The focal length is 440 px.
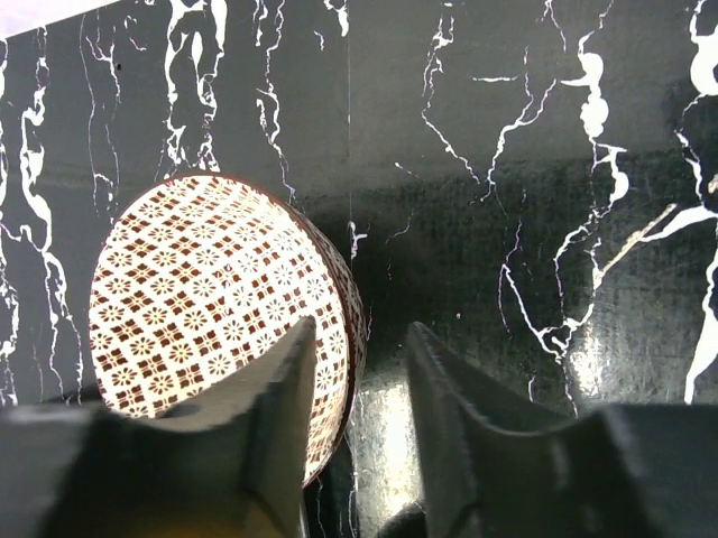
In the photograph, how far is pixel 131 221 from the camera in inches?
6.26

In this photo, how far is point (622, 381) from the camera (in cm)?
15.5

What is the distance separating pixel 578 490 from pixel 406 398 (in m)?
0.155

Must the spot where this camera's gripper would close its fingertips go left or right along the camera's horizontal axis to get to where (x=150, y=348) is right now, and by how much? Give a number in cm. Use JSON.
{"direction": "left", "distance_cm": 8.7}

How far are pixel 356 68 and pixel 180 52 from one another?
10.0 centimetres

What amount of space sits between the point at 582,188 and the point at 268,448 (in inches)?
5.40

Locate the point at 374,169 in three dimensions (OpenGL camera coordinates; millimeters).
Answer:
(5, 44, -185)

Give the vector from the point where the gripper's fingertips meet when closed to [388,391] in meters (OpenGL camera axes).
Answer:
(0.013, -0.032, -0.042)

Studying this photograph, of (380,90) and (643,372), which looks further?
(380,90)

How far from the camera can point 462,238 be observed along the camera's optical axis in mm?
173

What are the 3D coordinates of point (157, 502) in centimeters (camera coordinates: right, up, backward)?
(-2.1, -2.4, -4.5)

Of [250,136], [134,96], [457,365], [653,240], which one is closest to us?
[457,365]

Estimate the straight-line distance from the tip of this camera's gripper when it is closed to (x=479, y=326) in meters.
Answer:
0.054

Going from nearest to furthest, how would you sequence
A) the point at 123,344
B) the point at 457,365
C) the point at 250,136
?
the point at 457,365
the point at 123,344
the point at 250,136

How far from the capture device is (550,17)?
0.155m

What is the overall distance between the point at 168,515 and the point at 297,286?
15.2 cm

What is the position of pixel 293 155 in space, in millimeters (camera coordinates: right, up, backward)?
(-32, 54, -200)

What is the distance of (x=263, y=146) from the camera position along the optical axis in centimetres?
20.5

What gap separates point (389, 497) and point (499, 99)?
0.566 ft

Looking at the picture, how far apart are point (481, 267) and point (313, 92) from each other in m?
0.106

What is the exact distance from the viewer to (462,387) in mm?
88

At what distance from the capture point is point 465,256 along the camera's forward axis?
173 mm

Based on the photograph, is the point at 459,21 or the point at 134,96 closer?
the point at 459,21

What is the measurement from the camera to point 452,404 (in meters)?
0.079

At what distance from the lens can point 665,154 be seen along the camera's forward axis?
14.5 centimetres

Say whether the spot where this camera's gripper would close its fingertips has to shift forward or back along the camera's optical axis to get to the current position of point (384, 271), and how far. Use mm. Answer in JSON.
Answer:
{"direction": "forward", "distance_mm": 38}

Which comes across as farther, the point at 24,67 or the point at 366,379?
the point at 24,67
